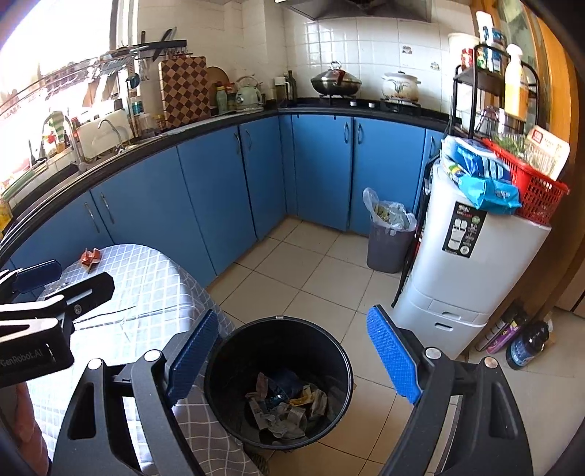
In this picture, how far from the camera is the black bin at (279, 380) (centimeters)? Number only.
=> 42.9
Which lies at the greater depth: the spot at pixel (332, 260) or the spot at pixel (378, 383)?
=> spot at pixel (332, 260)
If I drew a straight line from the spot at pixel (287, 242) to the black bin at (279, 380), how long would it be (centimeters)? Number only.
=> 103.9
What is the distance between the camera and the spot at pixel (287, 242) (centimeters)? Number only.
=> 141.5
